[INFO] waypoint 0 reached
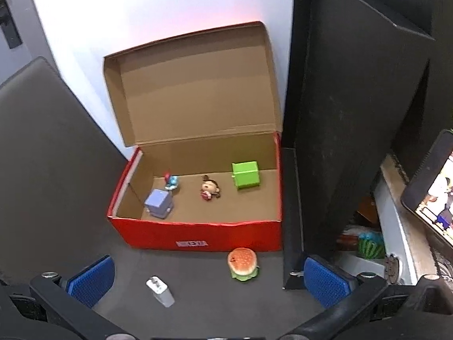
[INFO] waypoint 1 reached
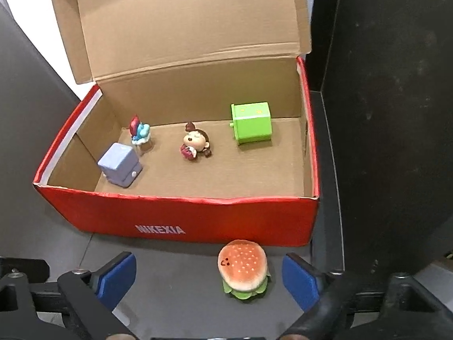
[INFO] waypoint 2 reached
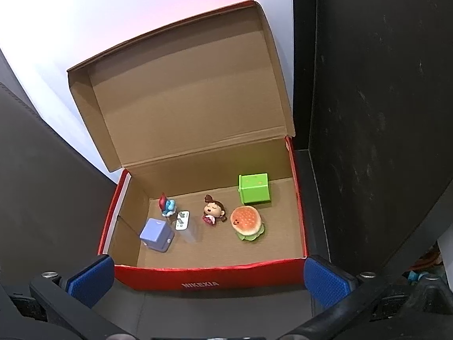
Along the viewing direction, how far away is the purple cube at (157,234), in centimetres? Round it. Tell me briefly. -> Approximately 49 cm.
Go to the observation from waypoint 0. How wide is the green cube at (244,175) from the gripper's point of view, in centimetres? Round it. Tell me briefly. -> Around 6 cm across.
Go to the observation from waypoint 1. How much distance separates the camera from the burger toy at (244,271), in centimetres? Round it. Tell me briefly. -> Roughly 27 cm from the viewpoint.
